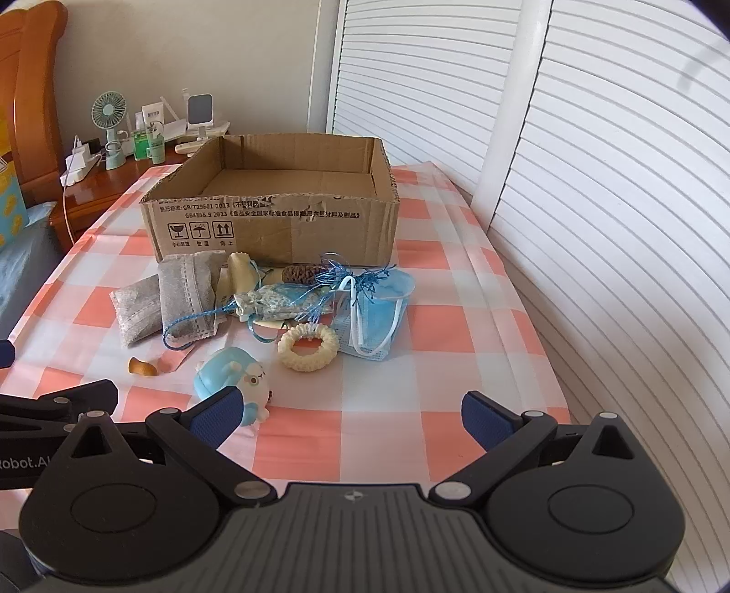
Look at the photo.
Estimate the distance from the camera to the surface at column 522, row 319. Answer in cm. Return JSON.
Answer:
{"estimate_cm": 31.4}
Estimate depth: the surface at column 426, row 154. Answer in cm. Return JSON.
Answer:
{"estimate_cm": 63.8}
camera to the surface at column 122, row 188 distance pls
Answer in cm. Return JSON.
Answer:
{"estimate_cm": 57.8}
Measure the surface at column 598, row 250 to the surface at column 122, row 188, straight line. Answer in cm. Return JSON.
Answer:
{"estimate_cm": 85.6}
How far do you reckon the surface at column 316, row 255 is from the surface at column 122, row 430? Answer in cm. Return JSON.
Answer:
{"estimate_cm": 27.2}
nearer the camera? the surface at column 598, row 250 or the surface at column 122, row 430
Return JSON.
Answer:
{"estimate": "surface at column 122, row 430"}
